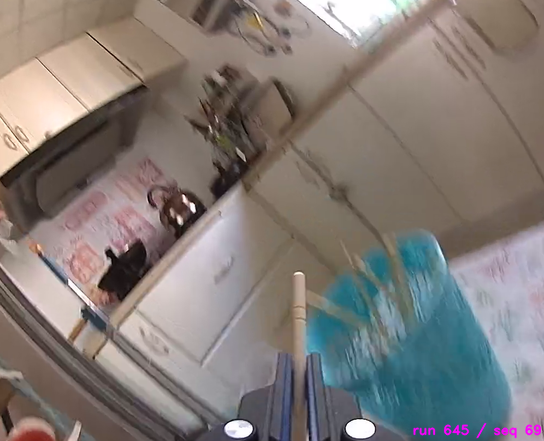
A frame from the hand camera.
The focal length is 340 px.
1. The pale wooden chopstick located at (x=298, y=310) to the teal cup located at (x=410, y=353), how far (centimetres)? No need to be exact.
8
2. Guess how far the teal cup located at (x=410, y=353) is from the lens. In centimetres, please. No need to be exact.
16
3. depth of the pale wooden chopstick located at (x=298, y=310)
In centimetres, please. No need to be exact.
14
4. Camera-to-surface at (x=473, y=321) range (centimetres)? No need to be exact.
18
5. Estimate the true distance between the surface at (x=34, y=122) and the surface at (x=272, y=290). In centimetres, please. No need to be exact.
145
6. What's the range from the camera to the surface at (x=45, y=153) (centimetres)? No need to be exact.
128
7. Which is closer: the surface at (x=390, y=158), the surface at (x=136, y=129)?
surface at (x=390, y=158)
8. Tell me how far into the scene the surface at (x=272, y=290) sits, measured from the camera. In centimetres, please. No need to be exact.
147
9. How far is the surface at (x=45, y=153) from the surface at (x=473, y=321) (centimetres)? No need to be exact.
166
